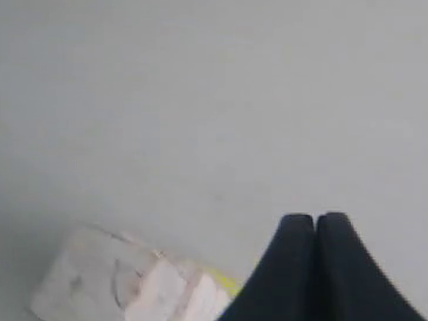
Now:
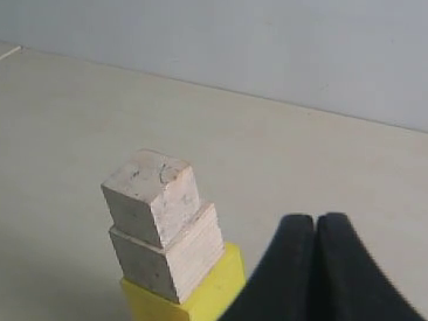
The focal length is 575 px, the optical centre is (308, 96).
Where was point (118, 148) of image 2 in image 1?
[80, 46]
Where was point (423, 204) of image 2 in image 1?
out of view
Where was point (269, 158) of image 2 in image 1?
[270, 47]
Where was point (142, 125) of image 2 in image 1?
[103, 8]
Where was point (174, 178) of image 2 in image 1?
[131, 288]
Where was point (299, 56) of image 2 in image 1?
out of view
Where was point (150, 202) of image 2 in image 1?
out of view
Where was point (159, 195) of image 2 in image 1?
out of view
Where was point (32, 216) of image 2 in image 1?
out of view
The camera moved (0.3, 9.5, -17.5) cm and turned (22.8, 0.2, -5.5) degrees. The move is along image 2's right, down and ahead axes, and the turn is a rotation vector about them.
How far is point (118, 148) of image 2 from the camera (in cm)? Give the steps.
Match in image 1: (80, 46)
Lens distortion: small
Without the rotation = (80, 46) rotated by (-22.8, -0.2, 5.5) degrees = (64, 257)
Shift in y = 257 - 148 = 109 px
Pixels from centre = 257 - 96 = 161 px
Depth = (focal length · move down - pixels from centre · move ahead) / shift = (575 · 9.5 - 161 · (-17.5)) / 109 = (5462.5 - (-2817.5)) / 109 = 8280 / 109 = 76.0 cm
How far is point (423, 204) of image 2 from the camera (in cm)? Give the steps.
Match in image 1: out of view, so can't triangulate
Depth by eye ≈ 63.1 cm
